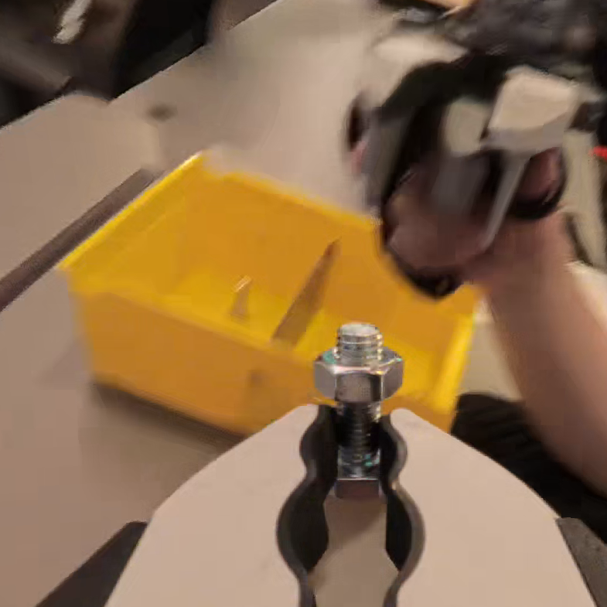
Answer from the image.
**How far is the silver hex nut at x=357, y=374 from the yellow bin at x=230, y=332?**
Approximately 12.4 in.

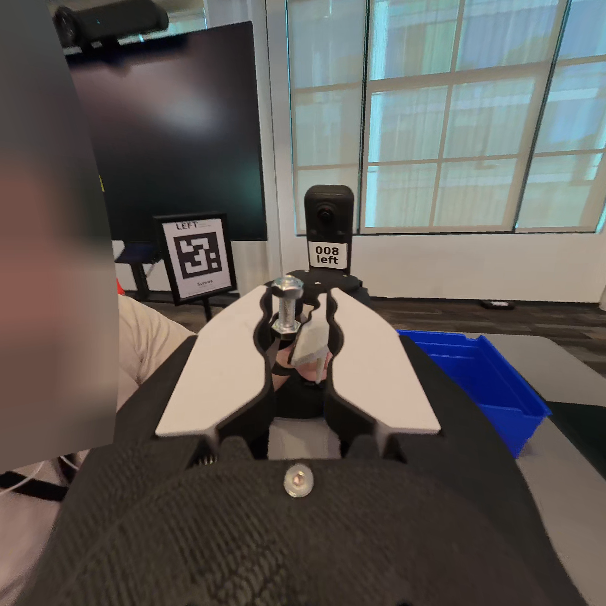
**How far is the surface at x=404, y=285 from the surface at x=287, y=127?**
Approximately 81.8 in.

